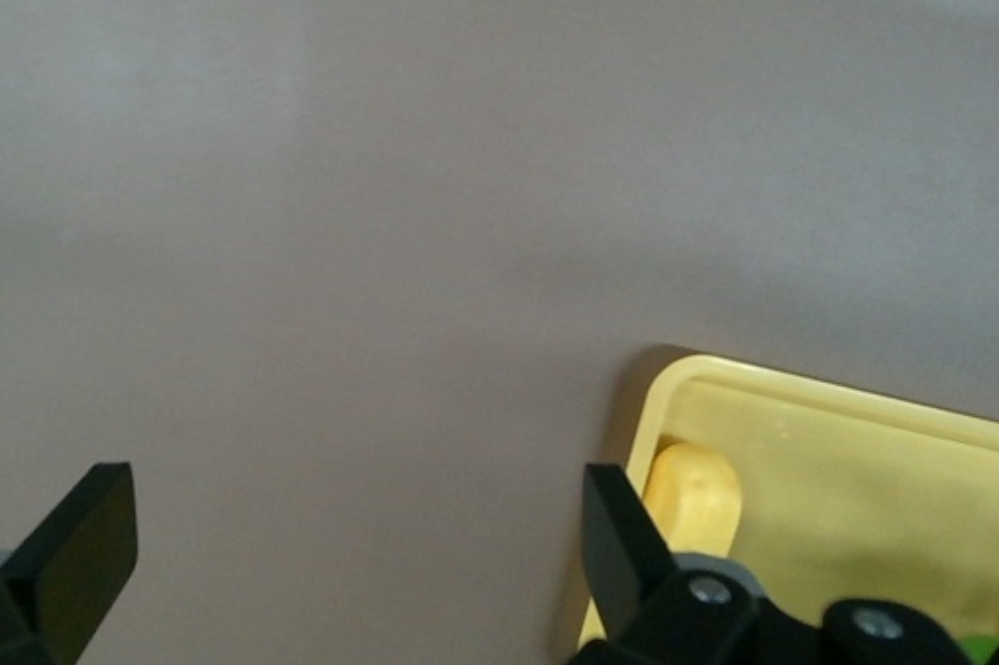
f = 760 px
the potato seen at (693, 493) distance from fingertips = 378 mm
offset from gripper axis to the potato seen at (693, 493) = 188 mm right / 132 mm down
